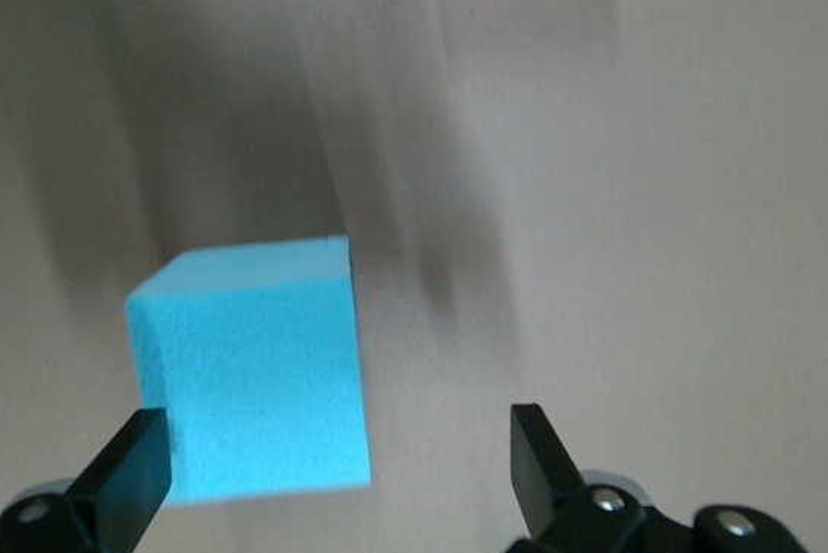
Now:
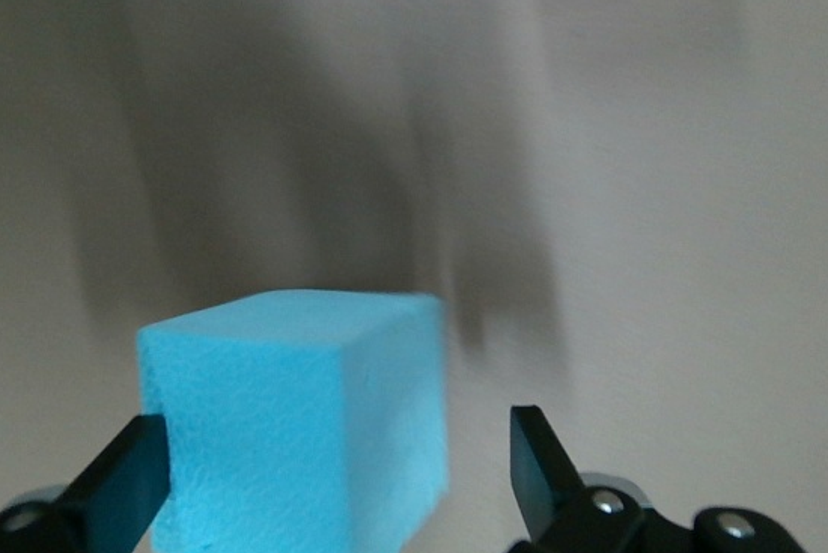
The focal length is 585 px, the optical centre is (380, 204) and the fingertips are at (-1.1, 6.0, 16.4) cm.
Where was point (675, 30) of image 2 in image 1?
[556, 11]
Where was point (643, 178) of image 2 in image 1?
[534, 146]
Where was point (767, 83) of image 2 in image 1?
[635, 61]
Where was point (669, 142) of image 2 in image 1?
[555, 113]
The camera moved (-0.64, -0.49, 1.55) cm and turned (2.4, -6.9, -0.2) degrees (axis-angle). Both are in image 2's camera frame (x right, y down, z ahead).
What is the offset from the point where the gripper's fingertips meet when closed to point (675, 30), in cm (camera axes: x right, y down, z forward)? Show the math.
Match in image 1: (556, 11)
Lens distortion: small
With the camera's turn undone = (556, 11) rotated by (-2.4, 6.9, 0.2) degrees = (634, 31)
Parallax in x = 634 - 675 = -41 px
Pixels from centre = 634 - 380 = 254 px
Depth = (focal length × move right - pixels from centre × move ahead) / parallax = (585 × (-0.64) - 254 × 1.55) / (-41) = (-374.4 - 393.7) / (-41) = -768.1 / (-41) = 18.7 cm
Right of the camera = (x - centre x) × depth / focal length = (675 - 380) × 18.7 / 585 = 9.4 cm
Down from the camera = (y - centre y) × depth / focal length = (30 - 204) × 18.7 / 585 = -5.6 cm
Offset = (right, down, depth) - fingertips = (9.4, -5.6, 18.7) - (-1.1, 6.0, 16.4) = (10.5, -11.6, 2.3) cm
Would the fingertips close on that exact spot? no
